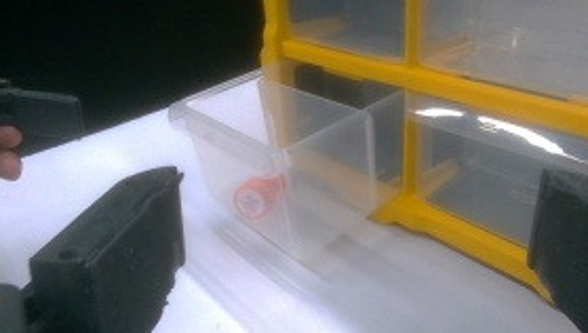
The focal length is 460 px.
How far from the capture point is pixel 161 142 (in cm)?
51.0

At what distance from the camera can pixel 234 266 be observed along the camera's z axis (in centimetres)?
31.9

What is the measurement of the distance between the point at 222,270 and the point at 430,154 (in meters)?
0.16

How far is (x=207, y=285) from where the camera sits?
0.31 metres

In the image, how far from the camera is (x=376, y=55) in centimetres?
30.0

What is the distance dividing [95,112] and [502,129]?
472mm

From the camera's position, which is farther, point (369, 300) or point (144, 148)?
point (144, 148)

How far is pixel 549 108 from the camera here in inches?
8.55

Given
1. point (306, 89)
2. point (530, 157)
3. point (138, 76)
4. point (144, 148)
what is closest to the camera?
point (530, 157)

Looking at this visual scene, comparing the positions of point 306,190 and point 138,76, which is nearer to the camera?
point 306,190

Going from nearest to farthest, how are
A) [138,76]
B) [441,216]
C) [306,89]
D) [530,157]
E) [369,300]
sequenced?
[530,157] → [369,300] → [441,216] → [306,89] → [138,76]

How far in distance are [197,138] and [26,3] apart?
0.30 metres

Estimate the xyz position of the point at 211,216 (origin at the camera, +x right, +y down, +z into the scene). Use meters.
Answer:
(-0.066, 0.040, 0.375)

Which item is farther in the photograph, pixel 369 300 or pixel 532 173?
pixel 369 300

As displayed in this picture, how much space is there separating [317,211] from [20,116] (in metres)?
0.18

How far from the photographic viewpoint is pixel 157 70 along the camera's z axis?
0.58m

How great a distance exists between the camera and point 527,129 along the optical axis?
0.23 metres

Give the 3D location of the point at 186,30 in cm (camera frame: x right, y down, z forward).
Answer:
(-13.7, -17.4, 59.0)

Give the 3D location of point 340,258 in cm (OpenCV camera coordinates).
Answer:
(3.2, 6.3, 31.4)

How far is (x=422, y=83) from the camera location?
0.27m

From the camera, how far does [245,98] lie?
35.1cm

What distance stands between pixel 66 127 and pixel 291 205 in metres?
0.14

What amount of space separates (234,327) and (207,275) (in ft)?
0.17
